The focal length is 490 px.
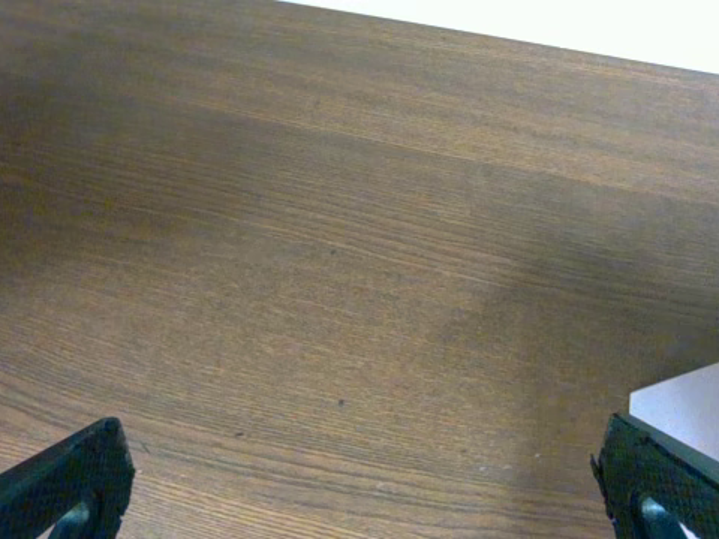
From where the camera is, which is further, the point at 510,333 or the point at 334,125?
the point at 334,125

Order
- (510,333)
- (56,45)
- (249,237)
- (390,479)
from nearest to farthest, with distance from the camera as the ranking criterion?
1. (390,479)
2. (510,333)
3. (249,237)
4. (56,45)

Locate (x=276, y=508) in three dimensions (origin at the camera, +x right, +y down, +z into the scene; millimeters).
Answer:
(-49, 142, 290)

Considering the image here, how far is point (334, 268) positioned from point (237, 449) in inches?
5.42

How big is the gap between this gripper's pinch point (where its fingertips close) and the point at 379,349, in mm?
236

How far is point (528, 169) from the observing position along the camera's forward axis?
0.393 meters

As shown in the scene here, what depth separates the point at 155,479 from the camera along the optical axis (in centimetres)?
29.7

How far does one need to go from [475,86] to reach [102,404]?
1.272 feet

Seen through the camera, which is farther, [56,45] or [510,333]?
[56,45]

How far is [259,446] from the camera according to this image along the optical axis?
304 millimetres

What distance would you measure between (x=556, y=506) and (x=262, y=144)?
13.33 inches

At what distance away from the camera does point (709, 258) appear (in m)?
0.358

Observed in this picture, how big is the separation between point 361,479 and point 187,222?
0.225 m

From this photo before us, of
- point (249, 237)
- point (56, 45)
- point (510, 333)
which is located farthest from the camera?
point (56, 45)

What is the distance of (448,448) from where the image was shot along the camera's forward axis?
30.3 cm

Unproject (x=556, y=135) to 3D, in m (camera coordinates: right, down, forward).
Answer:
(0.167, -0.114, 0.408)

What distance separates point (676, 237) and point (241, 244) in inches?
13.05

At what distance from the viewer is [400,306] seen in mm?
344

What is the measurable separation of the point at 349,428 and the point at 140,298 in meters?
0.174

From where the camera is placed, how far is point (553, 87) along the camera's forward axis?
43.1 cm

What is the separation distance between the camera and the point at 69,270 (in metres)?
0.358

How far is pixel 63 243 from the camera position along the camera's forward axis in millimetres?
367

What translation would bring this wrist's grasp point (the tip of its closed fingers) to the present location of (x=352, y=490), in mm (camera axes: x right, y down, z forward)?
(-5, 100, 198)

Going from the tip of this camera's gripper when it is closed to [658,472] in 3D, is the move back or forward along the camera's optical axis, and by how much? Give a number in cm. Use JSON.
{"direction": "back", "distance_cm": 1.9}

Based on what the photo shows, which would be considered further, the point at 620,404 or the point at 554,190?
the point at 554,190

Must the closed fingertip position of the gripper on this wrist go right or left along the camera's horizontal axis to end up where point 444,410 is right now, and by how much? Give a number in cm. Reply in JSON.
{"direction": "right", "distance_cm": 5.4}

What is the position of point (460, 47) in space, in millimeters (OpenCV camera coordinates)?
(95, -210, 455)
